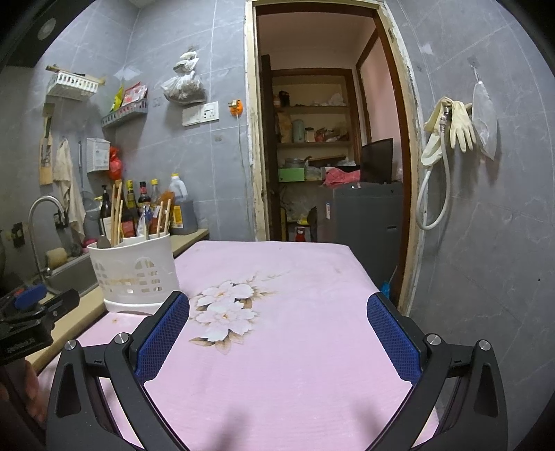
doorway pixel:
322,156
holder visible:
yes
